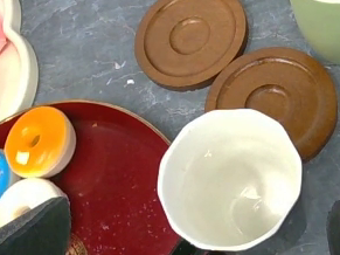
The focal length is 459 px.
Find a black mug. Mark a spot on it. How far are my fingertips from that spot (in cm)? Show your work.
Where the fingertips would meet: pixel (196, 210), depth ≈ 14.9 cm
Black mug: pixel (229, 180), depth ≈ 26.7 cm
Ahead = object depth - fingertip depth = 26.7 - 14.9 = 11.8 cm
Right of the fingertips ≈ 1.8 cm
Down from the fingertips ≈ -0.3 cm
Distance = sqrt(ahead^2 + right^2 + down^2) = sqrt(11.8^2 + 1.8^2 + (-0.3)^2) = 11.9 cm
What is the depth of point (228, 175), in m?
0.268
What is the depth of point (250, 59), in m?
0.397
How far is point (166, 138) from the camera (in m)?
0.377
